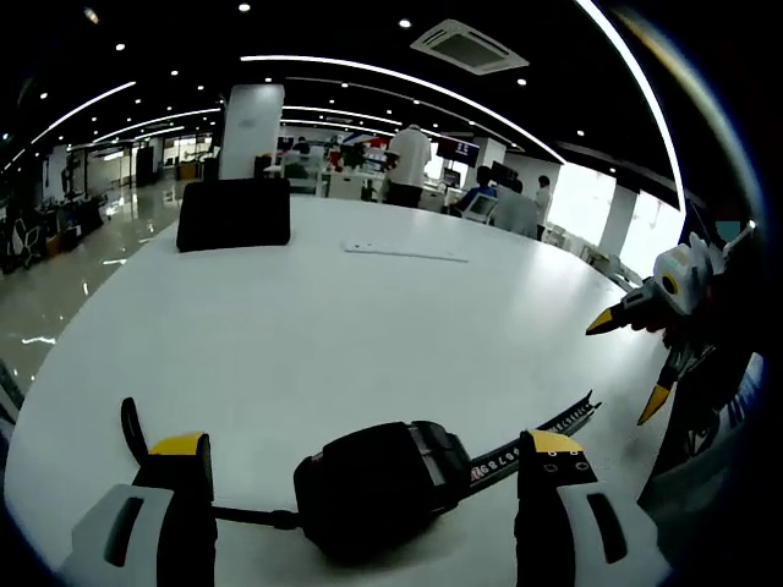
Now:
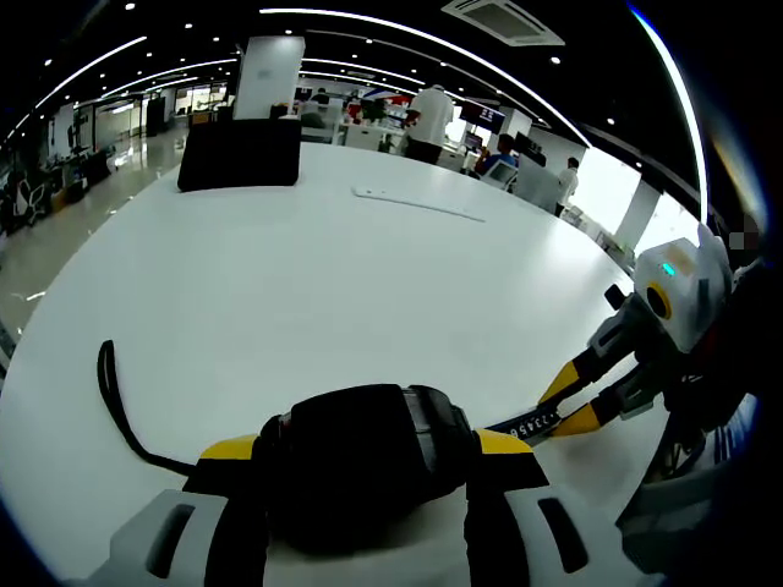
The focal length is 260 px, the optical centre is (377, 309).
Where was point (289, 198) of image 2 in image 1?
[284, 257]
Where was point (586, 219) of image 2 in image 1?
[569, 236]
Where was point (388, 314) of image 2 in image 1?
[389, 363]
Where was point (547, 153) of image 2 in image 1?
[523, 178]
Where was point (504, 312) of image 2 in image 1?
[496, 346]
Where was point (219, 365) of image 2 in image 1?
[241, 419]
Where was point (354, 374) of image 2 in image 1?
[365, 419]
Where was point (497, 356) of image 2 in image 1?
[493, 387]
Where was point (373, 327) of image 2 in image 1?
[377, 375]
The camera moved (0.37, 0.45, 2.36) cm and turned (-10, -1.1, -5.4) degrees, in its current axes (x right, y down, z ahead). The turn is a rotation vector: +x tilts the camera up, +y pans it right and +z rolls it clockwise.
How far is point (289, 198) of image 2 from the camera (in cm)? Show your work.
Same point in image 1: (284, 257)
Lens distortion: too large to triangulate
Depth ≈ 35.5 cm
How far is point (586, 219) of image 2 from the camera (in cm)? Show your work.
Same point in image 1: (569, 236)
Lens distortion: too large to triangulate
Depth ≈ 389.6 cm
